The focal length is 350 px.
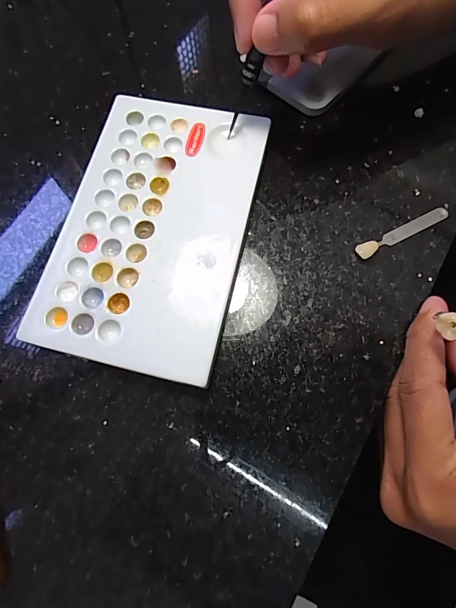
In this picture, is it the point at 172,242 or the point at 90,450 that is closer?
the point at 90,450

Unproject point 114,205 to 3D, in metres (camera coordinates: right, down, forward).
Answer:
(-0.061, -0.052, 0.188)

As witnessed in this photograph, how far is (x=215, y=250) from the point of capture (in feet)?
0.579

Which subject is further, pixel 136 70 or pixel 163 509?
pixel 136 70

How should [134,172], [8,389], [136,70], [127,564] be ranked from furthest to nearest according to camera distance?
[136,70] → [134,172] → [8,389] → [127,564]

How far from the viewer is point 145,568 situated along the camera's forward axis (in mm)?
144

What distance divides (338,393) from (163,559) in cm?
10.3

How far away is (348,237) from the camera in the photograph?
190mm

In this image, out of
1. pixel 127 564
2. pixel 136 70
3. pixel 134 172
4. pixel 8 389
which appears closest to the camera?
pixel 127 564

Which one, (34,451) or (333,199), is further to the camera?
(333,199)

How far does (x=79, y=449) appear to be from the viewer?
0.522 ft

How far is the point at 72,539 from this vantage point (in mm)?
148

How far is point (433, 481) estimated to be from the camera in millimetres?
135

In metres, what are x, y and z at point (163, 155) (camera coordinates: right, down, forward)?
(-0.036, -0.082, 0.197)

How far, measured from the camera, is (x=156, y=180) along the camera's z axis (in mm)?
193

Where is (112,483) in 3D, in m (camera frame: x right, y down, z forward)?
(-0.051, 0.079, 0.154)

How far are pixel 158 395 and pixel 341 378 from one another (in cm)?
8.7

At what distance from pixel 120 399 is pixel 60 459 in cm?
3.6

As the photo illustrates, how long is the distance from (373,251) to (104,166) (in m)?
0.152

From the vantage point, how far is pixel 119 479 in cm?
15.5

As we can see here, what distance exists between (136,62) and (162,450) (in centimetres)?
24.0

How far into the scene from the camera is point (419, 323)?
0.163m

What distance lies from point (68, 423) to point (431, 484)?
6.13 inches
